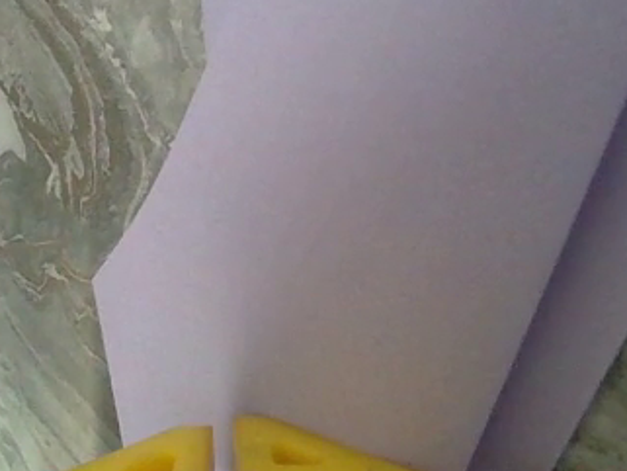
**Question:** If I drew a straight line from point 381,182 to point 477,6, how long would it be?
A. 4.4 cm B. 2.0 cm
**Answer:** B

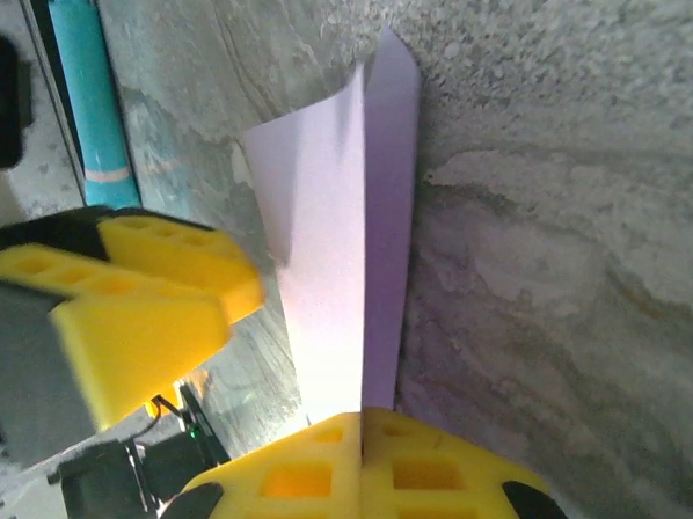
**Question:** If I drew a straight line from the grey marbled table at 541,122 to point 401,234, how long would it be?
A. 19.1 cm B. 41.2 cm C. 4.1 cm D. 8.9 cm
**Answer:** C

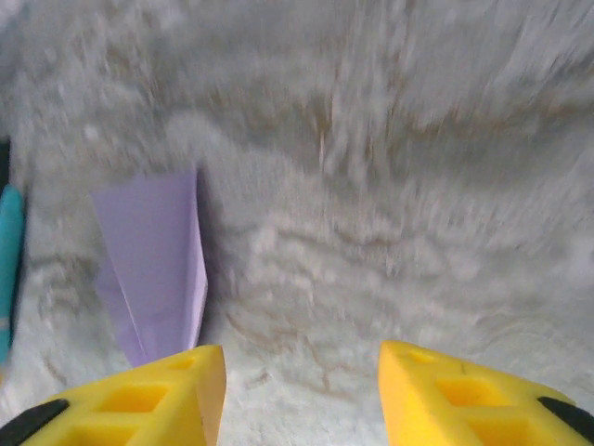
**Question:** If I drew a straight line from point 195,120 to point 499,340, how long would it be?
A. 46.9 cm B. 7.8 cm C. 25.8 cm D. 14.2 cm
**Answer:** C

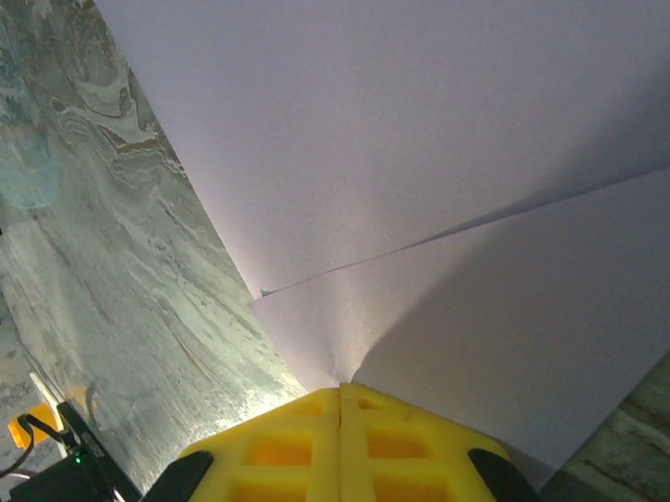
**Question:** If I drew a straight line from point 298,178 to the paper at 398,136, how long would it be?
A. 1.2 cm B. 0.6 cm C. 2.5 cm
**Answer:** C

